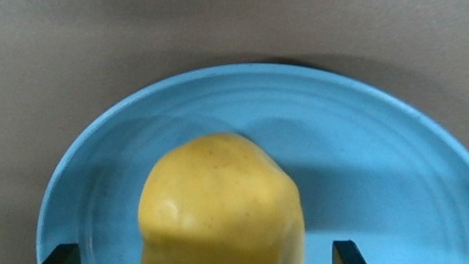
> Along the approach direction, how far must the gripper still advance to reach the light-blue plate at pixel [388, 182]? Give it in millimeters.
10 millimeters
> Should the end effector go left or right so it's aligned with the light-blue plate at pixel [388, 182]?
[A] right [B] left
[A]
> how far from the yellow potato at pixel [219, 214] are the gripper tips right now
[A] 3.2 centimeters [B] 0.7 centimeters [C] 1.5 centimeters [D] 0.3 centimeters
[A]
